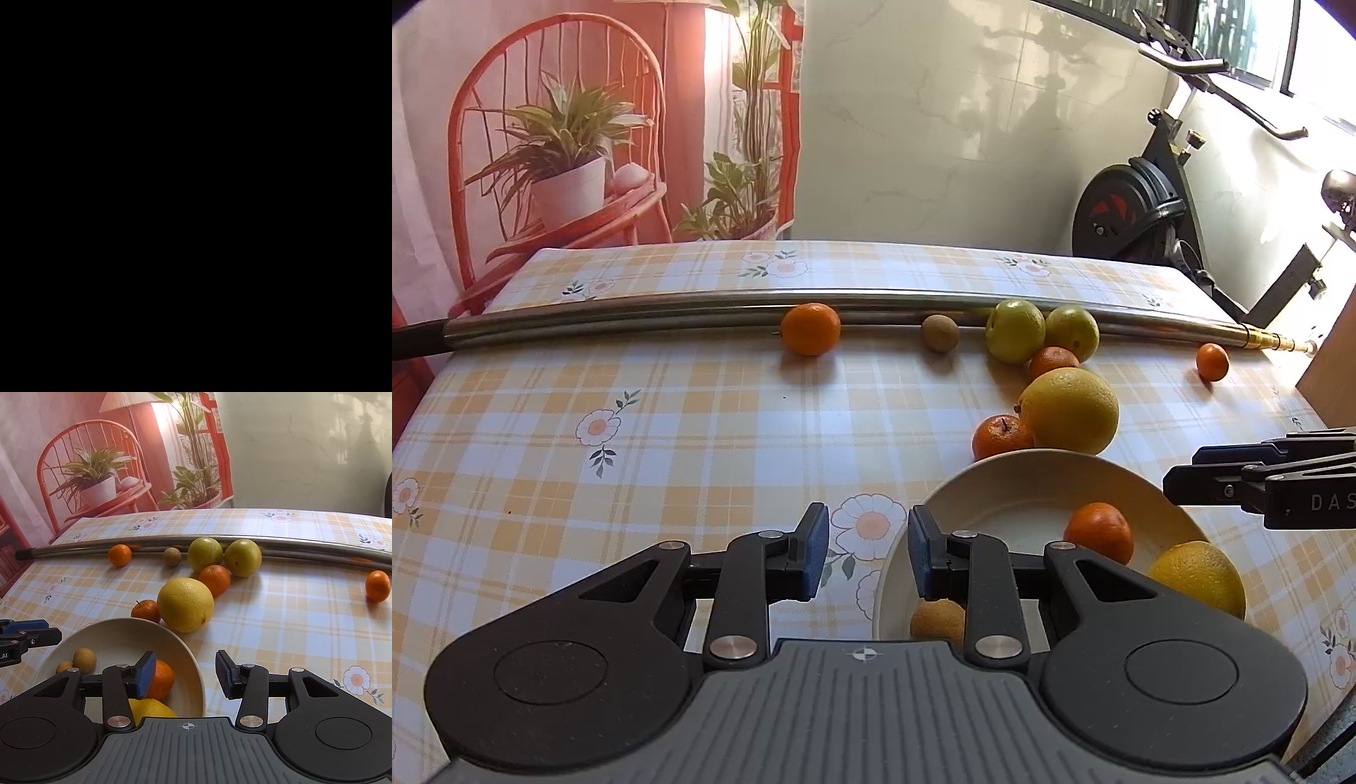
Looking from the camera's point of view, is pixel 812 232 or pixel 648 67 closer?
pixel 648 67

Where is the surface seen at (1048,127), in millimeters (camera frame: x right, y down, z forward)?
(611, -939, 1205)

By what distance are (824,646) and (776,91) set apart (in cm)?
113.3

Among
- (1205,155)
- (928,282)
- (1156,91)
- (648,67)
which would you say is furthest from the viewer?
(1156,91)

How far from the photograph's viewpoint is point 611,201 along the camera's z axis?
58.8cm

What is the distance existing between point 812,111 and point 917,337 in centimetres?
111.2

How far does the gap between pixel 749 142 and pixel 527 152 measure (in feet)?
1.839

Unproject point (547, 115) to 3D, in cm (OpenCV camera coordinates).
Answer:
(-43.5, -40.0, 40.1)

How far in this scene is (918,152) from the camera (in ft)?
4.045

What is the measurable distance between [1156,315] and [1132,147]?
1.432 m

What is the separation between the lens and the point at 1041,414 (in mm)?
244

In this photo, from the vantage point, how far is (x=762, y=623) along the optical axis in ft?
0.222

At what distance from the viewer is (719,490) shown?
0.745 ft

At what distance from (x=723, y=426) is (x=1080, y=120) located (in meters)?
1.590

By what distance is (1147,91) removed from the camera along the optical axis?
1099mm

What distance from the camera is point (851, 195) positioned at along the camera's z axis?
4.253ft

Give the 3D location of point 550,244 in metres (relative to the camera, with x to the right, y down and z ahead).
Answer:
(-0.462, -0.241, 0.512)

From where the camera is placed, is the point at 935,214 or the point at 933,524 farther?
the point at 935,214

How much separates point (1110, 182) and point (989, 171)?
1.319 feet

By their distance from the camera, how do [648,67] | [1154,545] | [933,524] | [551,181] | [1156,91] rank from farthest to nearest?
[1156,91], [648,67], [551,181], [1154,545], [933,524]

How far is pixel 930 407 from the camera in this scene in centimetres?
28.7

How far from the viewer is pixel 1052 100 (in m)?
1.138

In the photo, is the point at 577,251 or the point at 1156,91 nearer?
the point at 577,251
